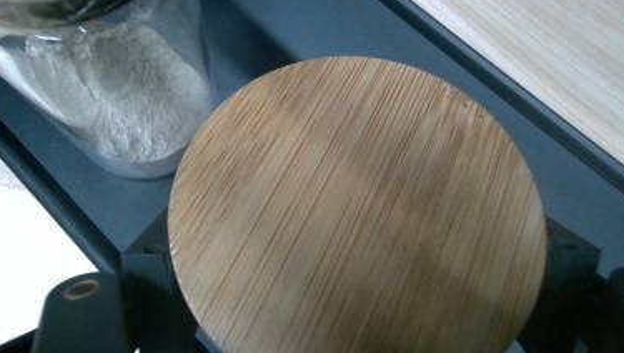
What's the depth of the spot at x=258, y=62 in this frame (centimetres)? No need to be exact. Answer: 18
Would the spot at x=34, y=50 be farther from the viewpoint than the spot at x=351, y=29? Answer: No.
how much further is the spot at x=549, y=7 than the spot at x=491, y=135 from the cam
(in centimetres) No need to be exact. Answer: 17
